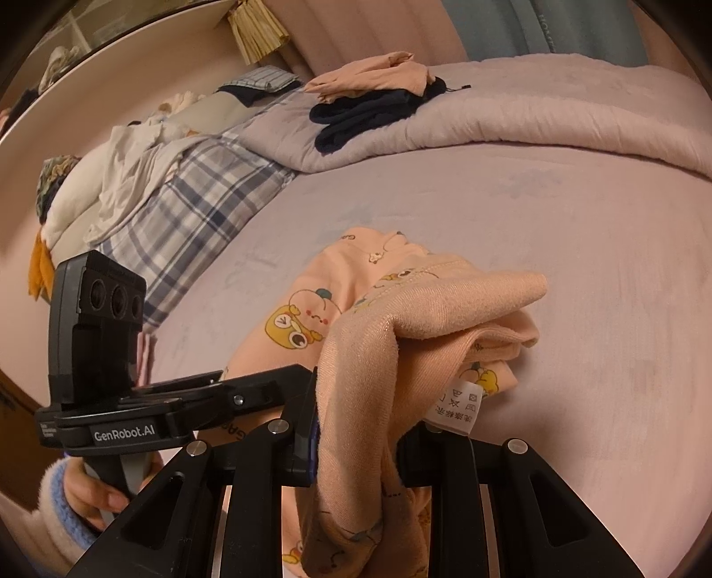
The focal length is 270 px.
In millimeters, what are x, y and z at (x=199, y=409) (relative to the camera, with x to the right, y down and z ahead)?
(-62, 42, 91)

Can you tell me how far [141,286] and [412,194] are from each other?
0.368 m

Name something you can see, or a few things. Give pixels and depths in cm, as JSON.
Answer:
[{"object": "care label", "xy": [458, 407], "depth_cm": 8.7}]

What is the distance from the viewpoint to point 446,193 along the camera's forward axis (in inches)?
13.70

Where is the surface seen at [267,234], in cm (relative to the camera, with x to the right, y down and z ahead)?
(-18.3, -14.7, 54.4)

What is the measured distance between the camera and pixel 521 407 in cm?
14.8

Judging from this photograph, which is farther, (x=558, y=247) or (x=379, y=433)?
(x=558, y=247)

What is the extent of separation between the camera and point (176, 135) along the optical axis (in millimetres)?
666

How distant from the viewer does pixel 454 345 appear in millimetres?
86

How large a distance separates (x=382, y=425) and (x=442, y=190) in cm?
37.1

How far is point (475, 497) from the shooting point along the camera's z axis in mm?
47

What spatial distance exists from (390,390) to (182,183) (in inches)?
30.11

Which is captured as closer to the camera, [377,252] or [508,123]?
[377,252]

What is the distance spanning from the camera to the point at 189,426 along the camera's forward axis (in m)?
0.082

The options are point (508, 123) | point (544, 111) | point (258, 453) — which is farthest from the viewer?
point (508, 123)

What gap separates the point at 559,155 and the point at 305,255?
43.3cm

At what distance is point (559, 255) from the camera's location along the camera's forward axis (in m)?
0.201

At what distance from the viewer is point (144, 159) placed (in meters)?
0.544
